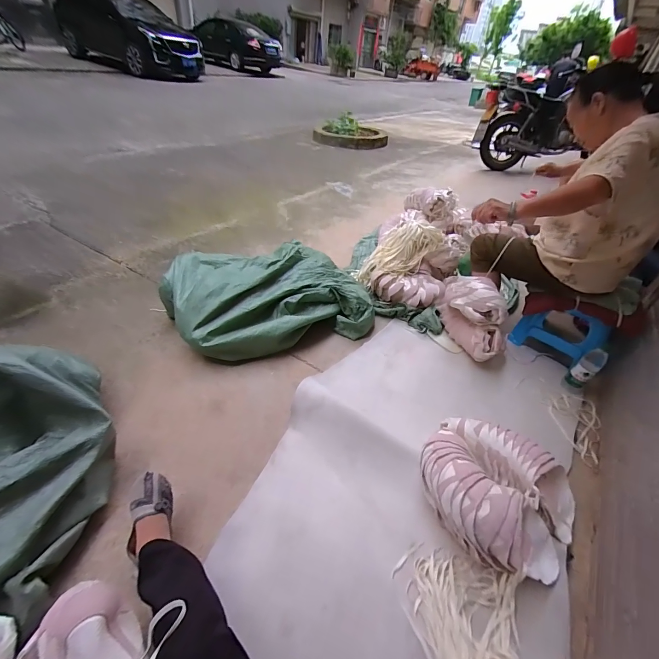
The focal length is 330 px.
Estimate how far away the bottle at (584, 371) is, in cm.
117.0
